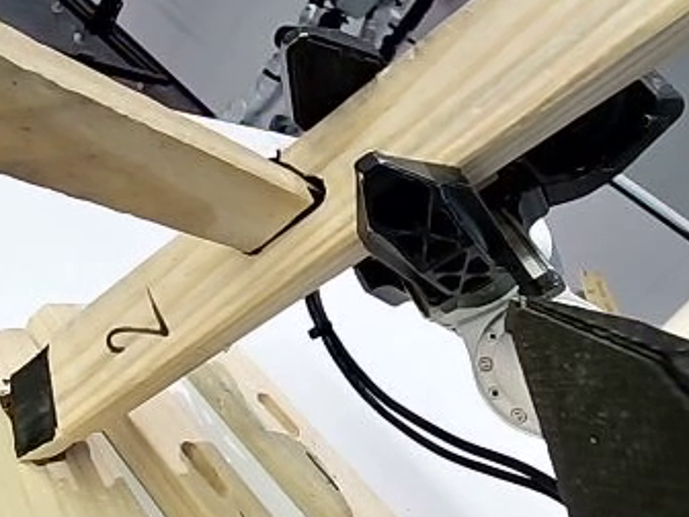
[request] The surface at (35, 497) closer than 500 millimetres to the lens?
[reply] Yep
[request] depth from camera for the surface at (398, 236)
(in mm) A rough figure will do. Tell me briefly.
[reply] I'd estimate 152 millimetres.
[request] Not the pixel distance, the real one: how far is the surface at (25, 351) from the marked leg seen at (411, 132) (mm)? A rough figure will do. Tell me briefly.
[reply] Best guess: 194 millimetres.
[request] In this image, is the marked leg seen at (411, 132) over 270 millimetres away from the camera?
[reply] Nope
[request] What's the z-distance of the surface at (534, 251) from the camera (mm)? A rough figure will do. Tell me briefly.
[reply] Maybe 204 millimetres.
